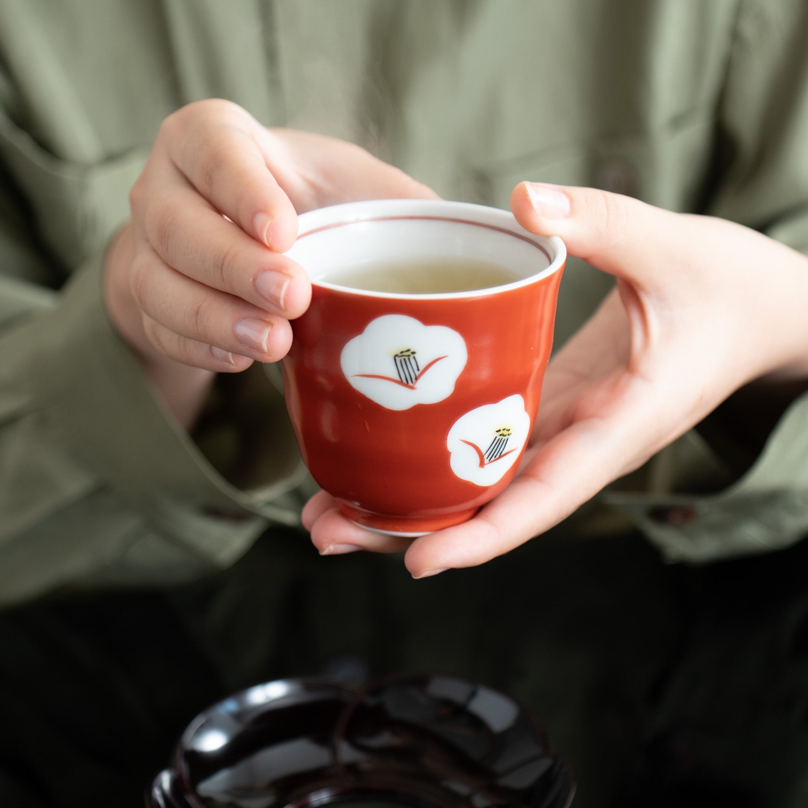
Which of pixel (741, 685) and pixel (408, 379) is at the greater distance from the camera? Reply in plain English.
Pixel (741, 685) is the farther one.
What's the camera's distance to the red teacup seen at (417, 362)? Reply in plain English.
Estimated at 286 millimetres.
depth from camera for pixel (543, 479)
Reply in plain English.
Approximately 340 millimetres.
How far into the scene is pixel (648, 401), counting from the camera? Reply in plain English.
Somewhere near 360 millimetres.
